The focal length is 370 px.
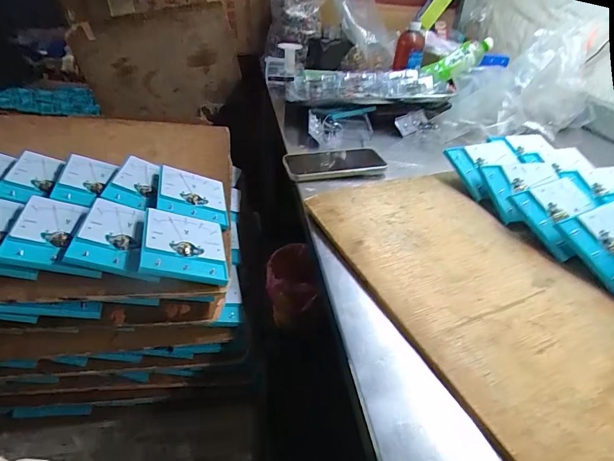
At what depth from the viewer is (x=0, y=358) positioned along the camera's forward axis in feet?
1.441

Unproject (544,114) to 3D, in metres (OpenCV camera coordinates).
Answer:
(0.496, -0.242, 0.778)

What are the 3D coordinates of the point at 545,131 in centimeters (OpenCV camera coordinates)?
(48.4, -20.1, 75.6)

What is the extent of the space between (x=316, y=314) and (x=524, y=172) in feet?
2.308

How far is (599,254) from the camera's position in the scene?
1.334ft

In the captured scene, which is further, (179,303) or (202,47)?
(202,47)

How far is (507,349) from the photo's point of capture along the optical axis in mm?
323

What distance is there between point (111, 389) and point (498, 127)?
31.01 inches

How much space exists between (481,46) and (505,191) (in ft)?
1.998

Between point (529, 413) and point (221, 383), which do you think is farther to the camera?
point (221, 383)

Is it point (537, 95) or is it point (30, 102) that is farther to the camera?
point (30, 102)

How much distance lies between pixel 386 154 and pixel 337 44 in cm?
49.3

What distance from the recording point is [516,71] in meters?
0.836

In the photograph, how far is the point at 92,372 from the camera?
0.487 metres

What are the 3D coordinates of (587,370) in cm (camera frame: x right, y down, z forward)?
(23.4, 11.7, 31.1)

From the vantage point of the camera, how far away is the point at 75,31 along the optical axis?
3.309 ft

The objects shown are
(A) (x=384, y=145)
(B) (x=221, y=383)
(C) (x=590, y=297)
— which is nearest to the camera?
(C) (x=590, y=297)

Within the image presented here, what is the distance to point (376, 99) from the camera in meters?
0.743

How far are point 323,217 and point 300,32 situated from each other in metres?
0.833

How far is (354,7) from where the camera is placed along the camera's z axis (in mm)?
1128

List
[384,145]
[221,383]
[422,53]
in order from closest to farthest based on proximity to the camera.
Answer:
[221,383], [384,145], [422,53]

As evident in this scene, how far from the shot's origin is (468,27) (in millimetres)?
1186

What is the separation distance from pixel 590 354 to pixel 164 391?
524 mm
